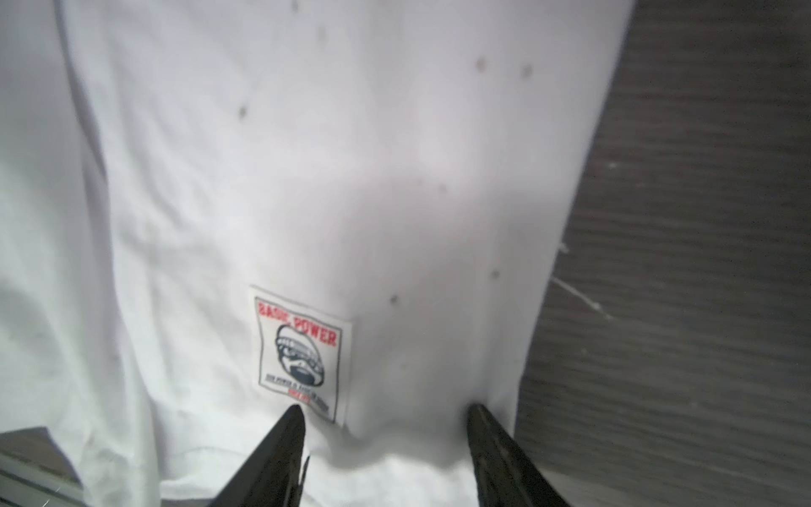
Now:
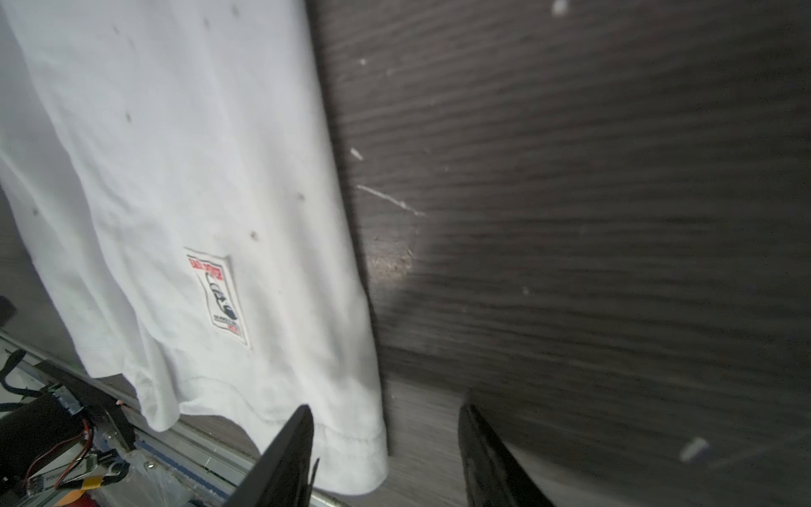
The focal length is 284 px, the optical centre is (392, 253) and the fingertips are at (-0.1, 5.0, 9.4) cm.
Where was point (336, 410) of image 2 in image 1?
[440, 505]
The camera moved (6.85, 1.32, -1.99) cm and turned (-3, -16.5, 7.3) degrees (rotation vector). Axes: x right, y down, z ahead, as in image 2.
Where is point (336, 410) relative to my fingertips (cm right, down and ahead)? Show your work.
In image 1: (440, 505)
Lens distortion: small
With the camera's turn undone = (440, 505) rotated by (3, 16.5, -7.3) degrees = (561, 492)
Parallax in x = 561 - 336 = 225 px
Pixels from centre = 561 - 392 = 169 px
Depth = (focal length × move right - pixels from centre × move ahead) / parallax = (284 × 6.85 - 169 × (-1.99)) / 225 = (1945.4 - (-336.31)) / 225 = 2281.71 / 225 = 10.1 cm
Right of the camera ≈ -2.0 cm
Down from the camera ≈ 5.2 cm
From the fingertips = (right, down, depth) - fingertips = (-2.0, 5.2, 10.1) - (-0.1, 5.0, 9.4) = (-1.9, 0.2, 0.7) cm
Would the fingertips close on that exact spot? maybe
